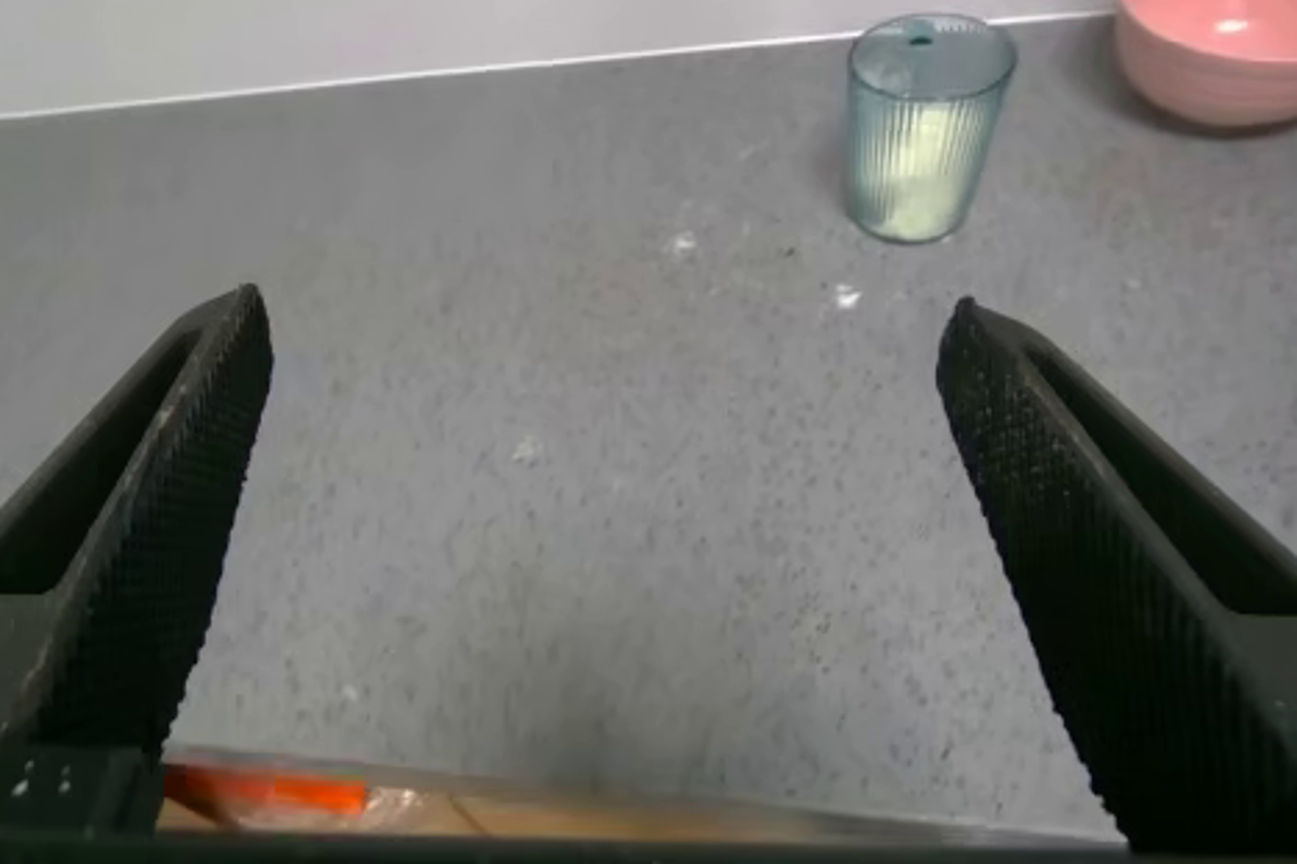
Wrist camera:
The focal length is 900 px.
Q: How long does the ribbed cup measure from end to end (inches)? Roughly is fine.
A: 5
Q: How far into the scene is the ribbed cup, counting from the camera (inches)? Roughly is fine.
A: 20
